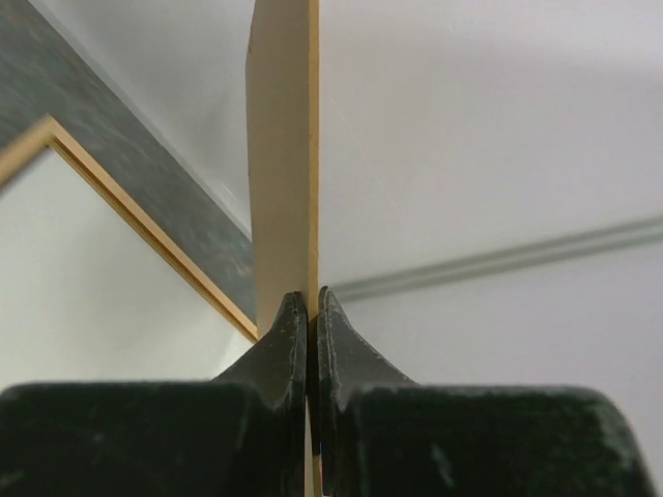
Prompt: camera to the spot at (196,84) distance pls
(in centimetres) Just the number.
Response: 56.7

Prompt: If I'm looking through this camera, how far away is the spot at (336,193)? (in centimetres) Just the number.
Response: 66.7

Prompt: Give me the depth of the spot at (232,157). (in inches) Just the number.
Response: 25.3

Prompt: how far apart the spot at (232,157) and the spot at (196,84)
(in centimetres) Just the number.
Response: 11.4

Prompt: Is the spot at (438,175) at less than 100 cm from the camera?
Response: Yes.

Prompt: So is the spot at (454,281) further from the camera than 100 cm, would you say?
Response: No.

